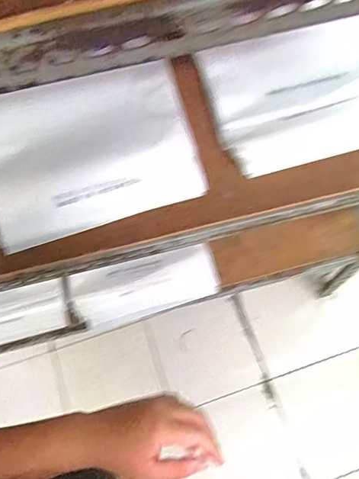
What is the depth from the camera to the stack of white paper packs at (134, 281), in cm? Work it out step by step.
Edge pixels: (74, 304), (215, 268)
Physical span across the view ≈ 32.7 cm
Span in pixels = √((215 − 74)² + (304 − 268)²) = 146 px
Focal length ≈ 440 px
Distance = focal length × physical span ÷ span in pixels = 440 × 32.7 ÷ 146 = 98.5 cm
